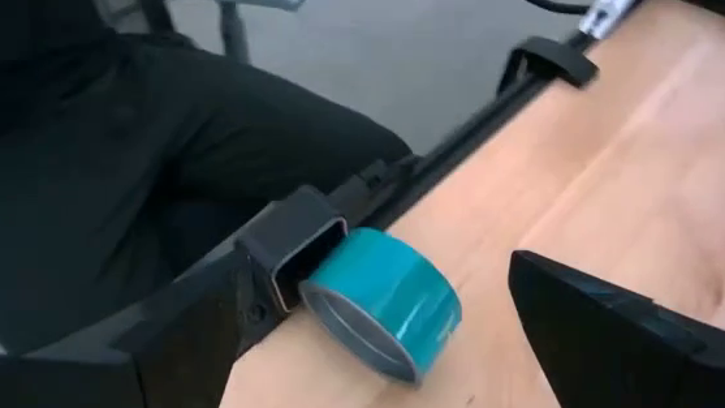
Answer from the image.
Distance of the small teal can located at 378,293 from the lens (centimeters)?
16.5 centimetres
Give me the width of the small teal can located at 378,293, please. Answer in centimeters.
6.1 centimetres
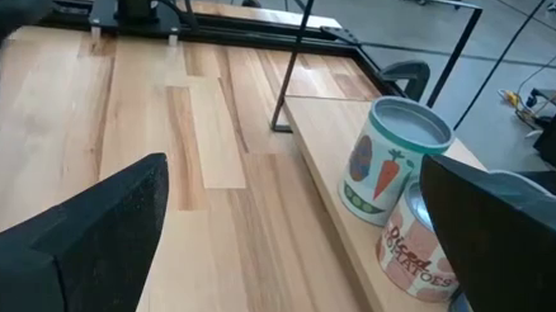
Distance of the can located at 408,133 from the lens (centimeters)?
30.7 centimetres
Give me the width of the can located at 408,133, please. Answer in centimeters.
4.9 centimetres
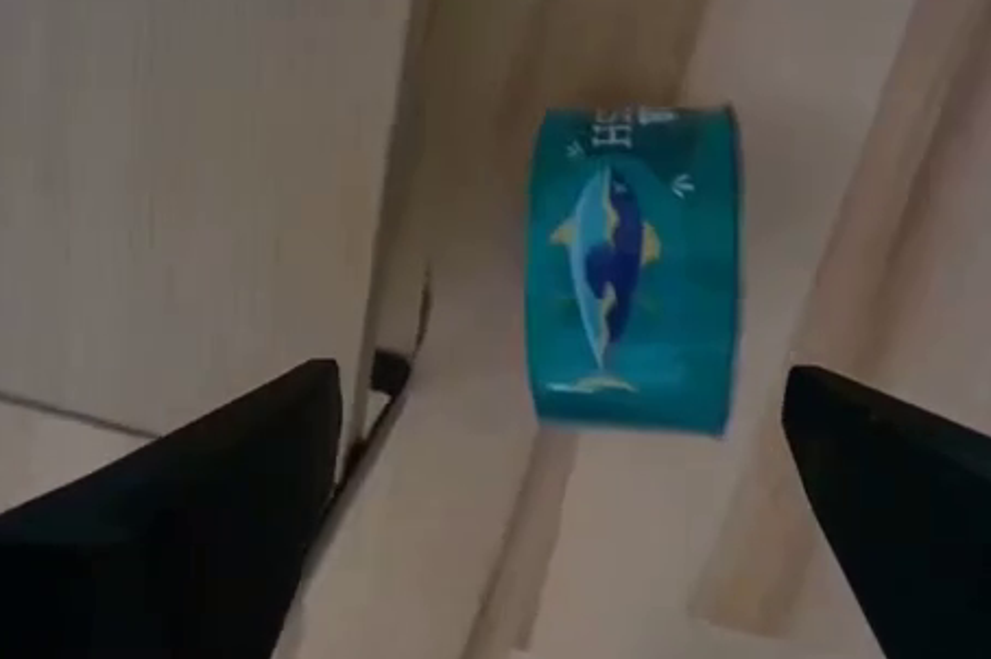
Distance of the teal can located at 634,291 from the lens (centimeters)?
10.9 centimetres
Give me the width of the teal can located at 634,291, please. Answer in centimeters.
3.3 centimetres
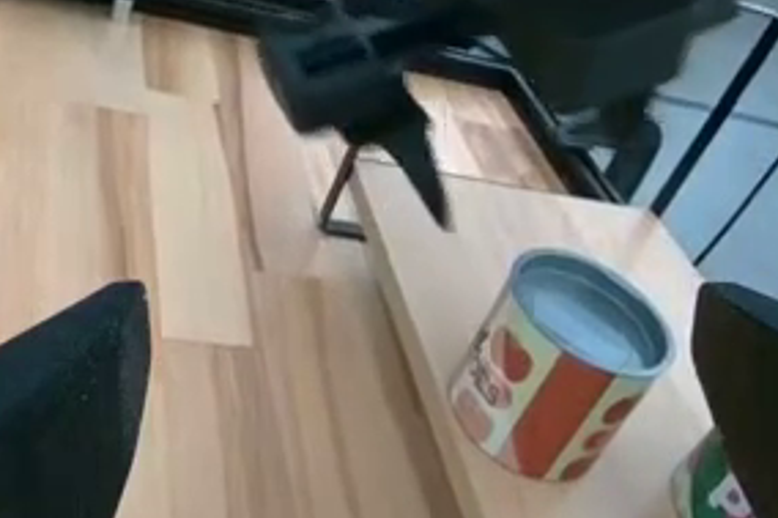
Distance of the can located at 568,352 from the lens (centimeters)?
29.8 centimetres
